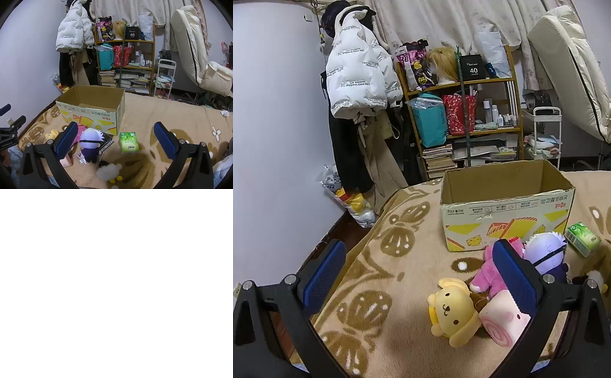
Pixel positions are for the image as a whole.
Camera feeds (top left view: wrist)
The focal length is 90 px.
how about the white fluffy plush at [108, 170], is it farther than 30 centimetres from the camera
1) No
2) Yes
1) No

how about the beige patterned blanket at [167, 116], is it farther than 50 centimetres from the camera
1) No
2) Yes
1) No

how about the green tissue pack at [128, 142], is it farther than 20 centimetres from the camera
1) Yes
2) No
1) Yes

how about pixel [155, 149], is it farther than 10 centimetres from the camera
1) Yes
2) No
1) Yes

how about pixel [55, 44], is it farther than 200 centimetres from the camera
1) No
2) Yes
1) No

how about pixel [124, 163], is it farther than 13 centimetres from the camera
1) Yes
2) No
1) Yes

